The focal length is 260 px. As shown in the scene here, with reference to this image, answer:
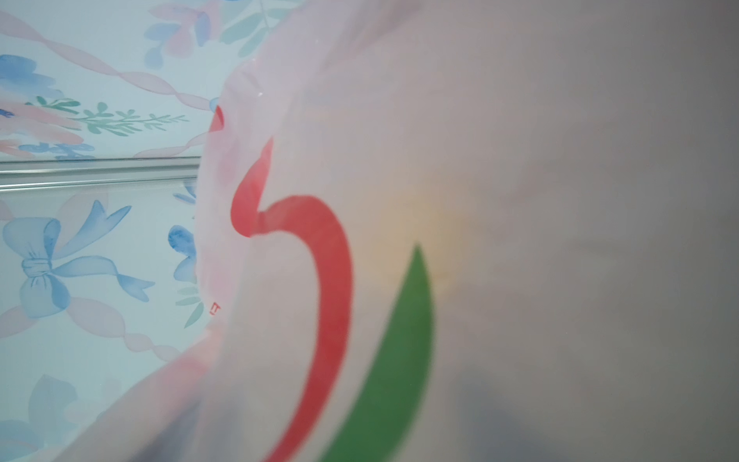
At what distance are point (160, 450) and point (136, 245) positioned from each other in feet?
1.62

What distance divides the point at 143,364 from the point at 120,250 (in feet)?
0.59

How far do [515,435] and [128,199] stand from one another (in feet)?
1.90

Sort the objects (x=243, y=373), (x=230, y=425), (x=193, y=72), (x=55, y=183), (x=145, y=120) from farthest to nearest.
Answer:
1. (x=55, y=183)
2. (x=145, y=120)
3. (x=193, y=72)
4. (x=243, y=373)
5. (x=230, y=425)

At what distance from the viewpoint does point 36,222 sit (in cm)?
35.7

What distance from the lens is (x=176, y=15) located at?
0.21m

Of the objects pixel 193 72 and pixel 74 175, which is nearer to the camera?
pixel 193 72

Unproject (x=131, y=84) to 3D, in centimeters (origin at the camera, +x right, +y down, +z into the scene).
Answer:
(-25.9, -15.0, 26.5)

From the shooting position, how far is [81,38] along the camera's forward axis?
0.21 meters

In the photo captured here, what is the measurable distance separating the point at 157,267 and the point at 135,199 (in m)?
0.12

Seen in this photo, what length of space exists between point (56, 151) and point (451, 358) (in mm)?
553

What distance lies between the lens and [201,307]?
452 millimetres

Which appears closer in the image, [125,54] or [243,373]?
[243,373]

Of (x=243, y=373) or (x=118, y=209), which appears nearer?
(x=243, y=373)

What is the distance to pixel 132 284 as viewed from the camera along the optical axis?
0.41 m

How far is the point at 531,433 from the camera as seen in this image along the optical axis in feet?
0.29

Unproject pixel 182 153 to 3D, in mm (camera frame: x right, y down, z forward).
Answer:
(-323, -125, 427)

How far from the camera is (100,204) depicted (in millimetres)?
398

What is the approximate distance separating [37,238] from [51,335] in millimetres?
138

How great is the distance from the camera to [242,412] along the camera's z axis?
0.10 m

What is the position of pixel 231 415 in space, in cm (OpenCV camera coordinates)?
(-4.4, 5.5, 8.0)

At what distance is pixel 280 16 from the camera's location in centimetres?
23.3

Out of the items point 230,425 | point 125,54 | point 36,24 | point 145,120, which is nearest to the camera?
point 230,425
